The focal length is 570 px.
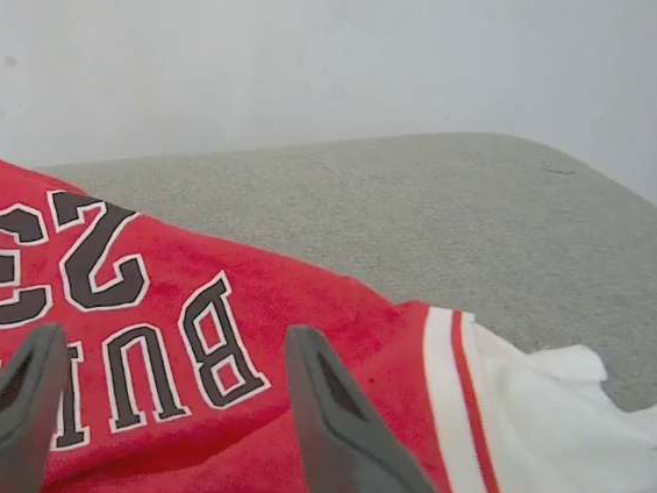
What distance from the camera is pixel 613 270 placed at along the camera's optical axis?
337mm

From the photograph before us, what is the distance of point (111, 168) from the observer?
0.39m

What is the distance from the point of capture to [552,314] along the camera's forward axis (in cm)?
29.2

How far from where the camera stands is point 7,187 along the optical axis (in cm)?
27.2

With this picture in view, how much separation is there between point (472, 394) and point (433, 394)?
0.48 inches

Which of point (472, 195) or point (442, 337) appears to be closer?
point (442, 337)

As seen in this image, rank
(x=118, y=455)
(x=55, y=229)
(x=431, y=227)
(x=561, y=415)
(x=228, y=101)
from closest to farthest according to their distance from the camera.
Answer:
(x=118, y=455)
(x=561, y=415)
(x=55, y=229)
(x=431, y=227)
(x=228, y=101)

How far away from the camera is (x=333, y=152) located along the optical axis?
45.1 centimetres

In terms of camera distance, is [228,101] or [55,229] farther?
[228,101]

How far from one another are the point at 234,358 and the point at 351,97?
0.42 meters

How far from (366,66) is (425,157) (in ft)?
0.56

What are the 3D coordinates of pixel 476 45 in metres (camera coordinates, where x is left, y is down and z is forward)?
(-0.134, -0.190, 0.607)

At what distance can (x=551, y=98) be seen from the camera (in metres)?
0.67

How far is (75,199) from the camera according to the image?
0.880 ft

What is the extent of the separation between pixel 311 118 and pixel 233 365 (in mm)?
412

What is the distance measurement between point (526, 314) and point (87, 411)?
198mm

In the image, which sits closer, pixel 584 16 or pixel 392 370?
pixel 392 370

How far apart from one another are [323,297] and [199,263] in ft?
0.19

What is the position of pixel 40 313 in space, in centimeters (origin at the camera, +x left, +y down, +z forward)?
(12.2, 2.9, 22.7)

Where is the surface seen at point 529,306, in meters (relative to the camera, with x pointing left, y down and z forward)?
(-0.088, 0.028, 0.294)

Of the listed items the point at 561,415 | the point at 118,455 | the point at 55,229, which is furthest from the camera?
the point at 55,229

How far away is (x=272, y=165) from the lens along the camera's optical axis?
41.6 centimetres

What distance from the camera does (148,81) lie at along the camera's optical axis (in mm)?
516
